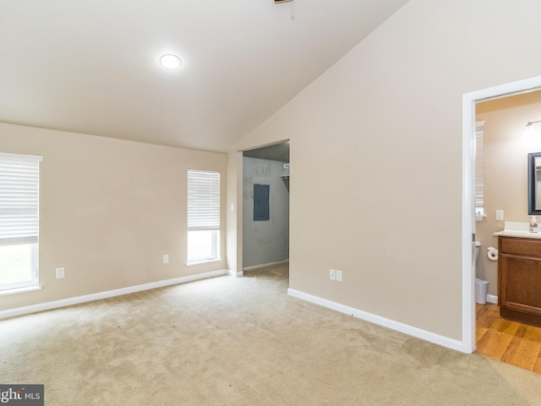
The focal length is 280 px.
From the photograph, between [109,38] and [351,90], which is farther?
[351,90]

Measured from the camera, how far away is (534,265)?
2.84 m

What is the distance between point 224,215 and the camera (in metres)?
5.19

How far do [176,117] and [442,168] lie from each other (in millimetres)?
3156

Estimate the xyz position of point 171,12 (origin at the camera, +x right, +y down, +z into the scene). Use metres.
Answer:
(-0.81, -1.56, 2.36)

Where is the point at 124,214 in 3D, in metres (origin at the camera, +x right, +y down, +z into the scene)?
(-2.07, 0.16, 4.12)

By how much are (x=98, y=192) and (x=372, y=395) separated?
12.7 feet

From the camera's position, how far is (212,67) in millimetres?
3002

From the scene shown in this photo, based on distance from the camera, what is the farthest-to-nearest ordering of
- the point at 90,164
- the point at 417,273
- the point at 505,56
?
1. the point at 90,164
2. the point at 417,273
3. the point at 505,56

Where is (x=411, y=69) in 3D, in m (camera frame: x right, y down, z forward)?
(1.37, -1.29, 2.69)

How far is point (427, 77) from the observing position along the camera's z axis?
8.47 feet

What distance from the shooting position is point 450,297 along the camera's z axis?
7.97ft

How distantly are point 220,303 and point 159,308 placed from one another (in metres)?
0.73

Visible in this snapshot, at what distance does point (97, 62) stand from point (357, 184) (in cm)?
286

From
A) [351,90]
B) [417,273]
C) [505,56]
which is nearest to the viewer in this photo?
[505,56]

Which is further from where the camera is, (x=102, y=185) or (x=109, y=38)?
(x=102, y=185)

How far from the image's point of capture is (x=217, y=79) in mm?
3191

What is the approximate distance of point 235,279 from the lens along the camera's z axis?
15.9 feet

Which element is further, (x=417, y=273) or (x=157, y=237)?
(x=157, y=237)

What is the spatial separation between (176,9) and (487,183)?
402 centimetres

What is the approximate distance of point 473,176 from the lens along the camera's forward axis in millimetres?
2328

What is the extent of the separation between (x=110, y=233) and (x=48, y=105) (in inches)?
67.5

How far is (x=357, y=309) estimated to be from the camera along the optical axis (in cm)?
316
